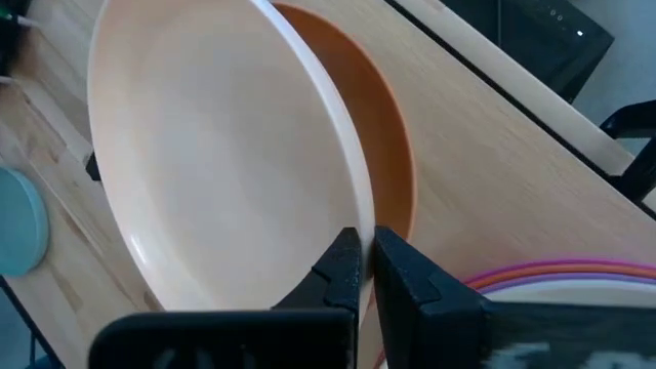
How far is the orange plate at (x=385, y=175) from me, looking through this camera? Depth: 17.8 centimeters.
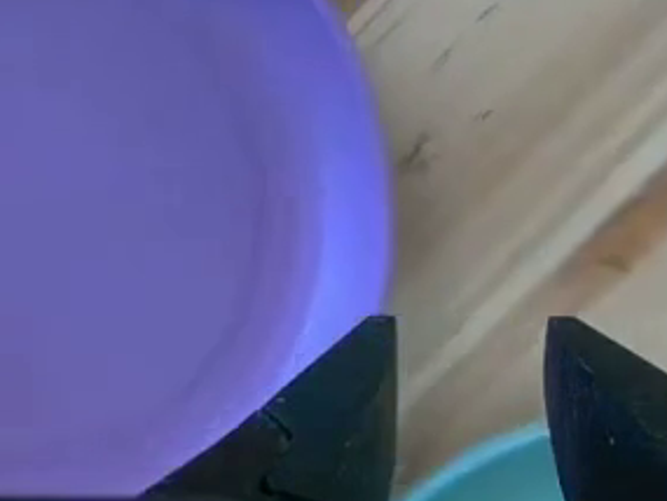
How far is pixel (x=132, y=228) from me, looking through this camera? Depth: 20.3 centimeters.
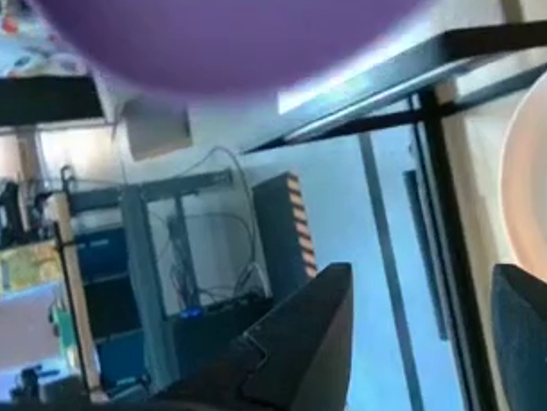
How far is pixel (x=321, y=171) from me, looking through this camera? Depth: 237.3 centimeters.
